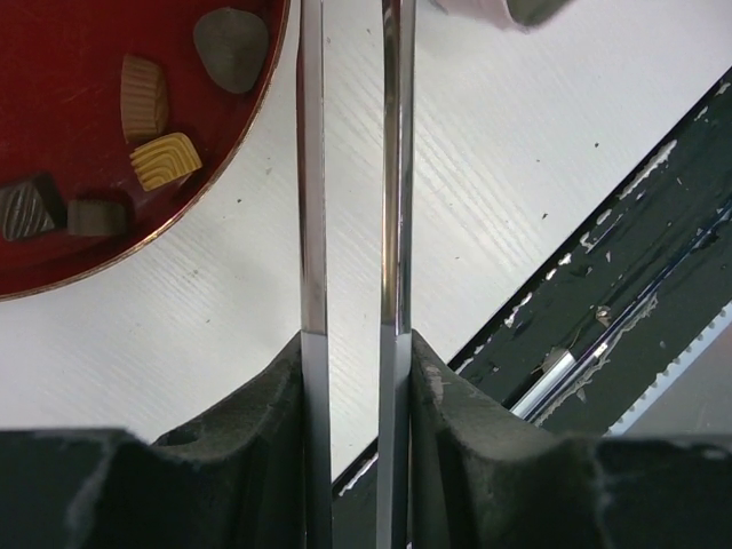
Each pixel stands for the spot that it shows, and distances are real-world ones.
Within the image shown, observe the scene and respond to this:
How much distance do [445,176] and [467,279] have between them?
60 mm

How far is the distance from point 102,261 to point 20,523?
0.694 feet

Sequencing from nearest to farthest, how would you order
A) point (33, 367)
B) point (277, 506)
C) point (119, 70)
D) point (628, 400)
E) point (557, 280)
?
1. point (277, 506)
2. point (119, 70)
3. point (33, 367)
4. point (557, 280)
5. point (628, 400)

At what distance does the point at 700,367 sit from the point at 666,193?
4.90 inches

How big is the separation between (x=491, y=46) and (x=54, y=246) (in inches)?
9.44

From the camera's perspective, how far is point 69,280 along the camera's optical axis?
21.7 cm

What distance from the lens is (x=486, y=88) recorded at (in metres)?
0.263

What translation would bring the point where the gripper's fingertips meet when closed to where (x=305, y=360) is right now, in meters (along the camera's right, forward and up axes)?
(-0.012, -0.033, -0.001)

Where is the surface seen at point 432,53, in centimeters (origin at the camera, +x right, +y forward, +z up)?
(3.4, 25.3, 11.3)

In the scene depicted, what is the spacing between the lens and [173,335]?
0.259 meters

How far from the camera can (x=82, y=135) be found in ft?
0.741

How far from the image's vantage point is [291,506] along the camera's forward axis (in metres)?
0.087

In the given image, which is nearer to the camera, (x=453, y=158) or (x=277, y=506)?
(x=277, y=506)

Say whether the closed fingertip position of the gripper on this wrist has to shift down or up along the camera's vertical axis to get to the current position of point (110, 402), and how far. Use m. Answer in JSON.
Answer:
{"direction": "down", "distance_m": 0.049}

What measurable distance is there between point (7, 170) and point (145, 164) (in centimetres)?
7.0

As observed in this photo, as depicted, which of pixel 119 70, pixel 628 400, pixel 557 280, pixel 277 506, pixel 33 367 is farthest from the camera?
pixel 628 400

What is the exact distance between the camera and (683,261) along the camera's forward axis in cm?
30.9

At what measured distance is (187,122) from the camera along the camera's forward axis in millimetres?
232

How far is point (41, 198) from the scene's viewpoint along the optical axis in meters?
0.215

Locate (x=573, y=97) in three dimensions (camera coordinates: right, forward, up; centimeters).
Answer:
(11.5, 27.4, 9.8)

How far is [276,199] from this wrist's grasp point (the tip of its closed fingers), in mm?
127

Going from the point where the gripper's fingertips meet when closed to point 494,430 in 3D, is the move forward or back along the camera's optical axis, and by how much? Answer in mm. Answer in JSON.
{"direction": "back", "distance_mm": 74}

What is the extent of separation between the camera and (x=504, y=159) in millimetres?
274

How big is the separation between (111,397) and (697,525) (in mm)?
282

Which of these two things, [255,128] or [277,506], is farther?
[255,128]

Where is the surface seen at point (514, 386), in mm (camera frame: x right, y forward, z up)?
(92, 308, -69)
